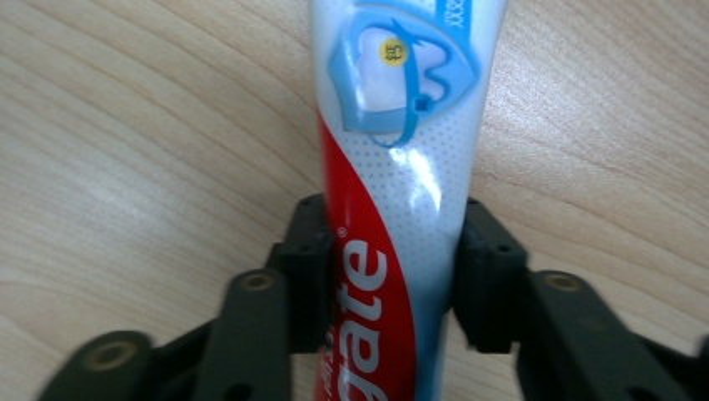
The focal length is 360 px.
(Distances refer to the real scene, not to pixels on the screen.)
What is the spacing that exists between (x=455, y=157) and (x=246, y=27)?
0.071 m

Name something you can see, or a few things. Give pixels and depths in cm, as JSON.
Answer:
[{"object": "toothpaste tube", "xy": [393, 167], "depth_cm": 6.8}]

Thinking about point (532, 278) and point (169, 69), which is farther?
point (169, 69)

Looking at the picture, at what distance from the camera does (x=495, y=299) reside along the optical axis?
0.233 feet

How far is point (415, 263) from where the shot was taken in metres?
0.071

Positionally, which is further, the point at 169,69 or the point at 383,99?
the point at 169,69

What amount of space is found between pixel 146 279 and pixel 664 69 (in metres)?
0.168

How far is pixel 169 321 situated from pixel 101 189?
49 millimetres

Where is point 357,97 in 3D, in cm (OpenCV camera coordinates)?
(0.1, -1.9, 6.7)

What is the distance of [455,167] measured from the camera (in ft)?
0.229

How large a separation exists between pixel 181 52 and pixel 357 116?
66 millimetres

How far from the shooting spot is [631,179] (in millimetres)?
108

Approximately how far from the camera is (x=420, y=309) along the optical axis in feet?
0.241

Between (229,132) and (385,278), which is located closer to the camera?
(385,278)

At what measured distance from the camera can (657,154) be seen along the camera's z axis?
0.106 metres

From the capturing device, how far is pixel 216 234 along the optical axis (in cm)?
11.5

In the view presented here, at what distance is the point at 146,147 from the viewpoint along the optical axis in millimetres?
109

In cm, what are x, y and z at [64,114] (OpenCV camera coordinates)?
(-8.6, -2.5, 10.7)
